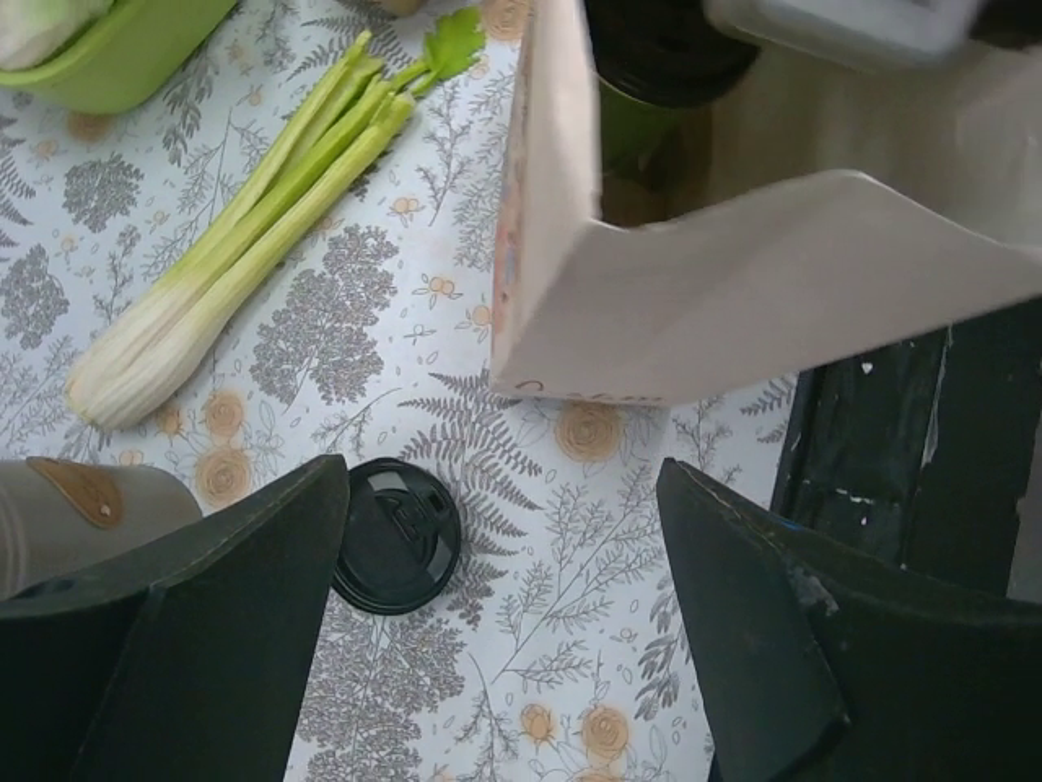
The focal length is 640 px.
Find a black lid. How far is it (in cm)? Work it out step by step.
Location: (402, 533)
Endpoints: (388, 615), (412, 466)
Span in the image = sqrt((412 - 388)^2 + (615 - 466)^2) = 151 px
Actual span: about 8.9 cm
Distance from the camera = focal length * actual span / span in the image = 640 * 8.9 / 151 = 37.7 cm
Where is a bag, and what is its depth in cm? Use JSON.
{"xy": [870, 219], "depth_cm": 12.7}
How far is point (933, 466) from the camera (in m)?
0.363
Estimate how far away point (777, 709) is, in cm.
8.5
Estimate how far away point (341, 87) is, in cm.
42.2
